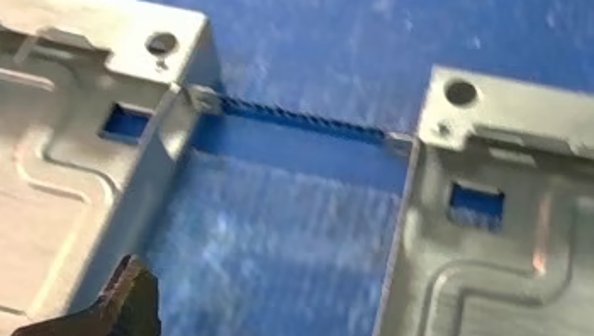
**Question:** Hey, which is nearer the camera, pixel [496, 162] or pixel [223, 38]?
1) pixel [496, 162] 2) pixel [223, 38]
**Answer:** 1) pixel [496, 162]

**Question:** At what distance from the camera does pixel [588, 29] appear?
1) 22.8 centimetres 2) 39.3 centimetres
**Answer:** 1) 22.8 centimetres

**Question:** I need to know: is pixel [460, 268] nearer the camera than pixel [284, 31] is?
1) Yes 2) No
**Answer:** 1) Yes

